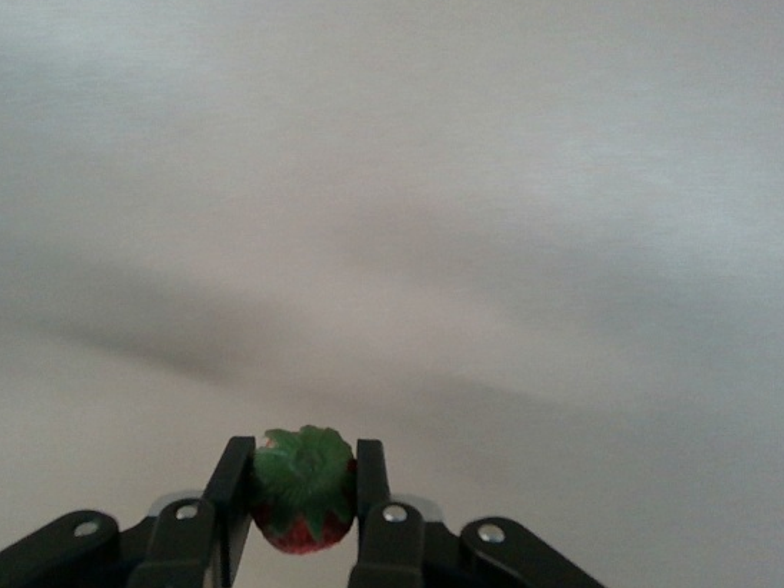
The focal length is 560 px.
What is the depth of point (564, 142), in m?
0.230
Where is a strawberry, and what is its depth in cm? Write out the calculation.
Position in the image: (304, 469)
Edge pixels: (303, 427), (303, 552)
Span in the image = 552 − 427 = 125 px
True span ≈ 3.2 cm
Depth = focal length × true span ÷ span in the image = 560 × 3.2 ÷ 125 = 14.3 cm
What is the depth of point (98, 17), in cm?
22.1
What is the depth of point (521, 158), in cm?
23.2
